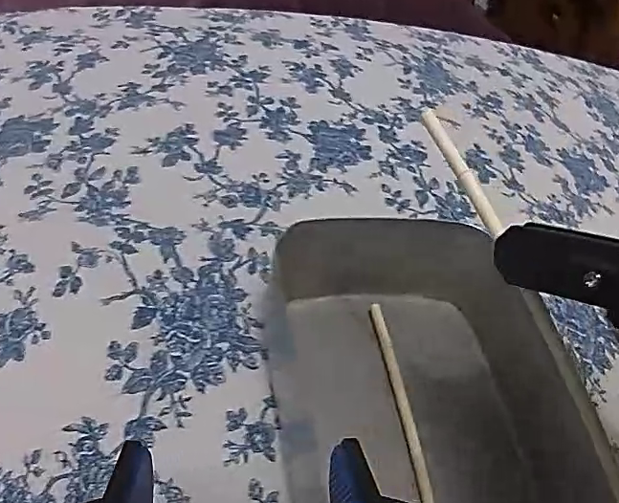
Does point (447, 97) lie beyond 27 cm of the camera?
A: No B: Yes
B
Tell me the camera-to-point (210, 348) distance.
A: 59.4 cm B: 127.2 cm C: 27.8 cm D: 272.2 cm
C
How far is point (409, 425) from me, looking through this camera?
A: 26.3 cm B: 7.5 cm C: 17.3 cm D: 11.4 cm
A
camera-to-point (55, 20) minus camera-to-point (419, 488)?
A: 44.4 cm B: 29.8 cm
B
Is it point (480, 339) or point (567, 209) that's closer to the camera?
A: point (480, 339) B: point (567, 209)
A
